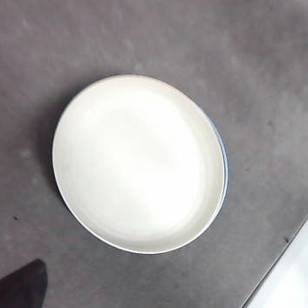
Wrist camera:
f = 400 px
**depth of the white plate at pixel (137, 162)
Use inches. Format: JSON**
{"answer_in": 18}

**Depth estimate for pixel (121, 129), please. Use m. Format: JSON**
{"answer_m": 0.47}

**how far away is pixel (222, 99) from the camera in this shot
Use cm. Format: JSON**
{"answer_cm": 54}

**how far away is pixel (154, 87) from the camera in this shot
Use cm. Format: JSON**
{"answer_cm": 49}

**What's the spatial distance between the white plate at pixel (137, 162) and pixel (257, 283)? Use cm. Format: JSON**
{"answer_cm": 21}

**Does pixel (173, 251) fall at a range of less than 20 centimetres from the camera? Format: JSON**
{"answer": false}

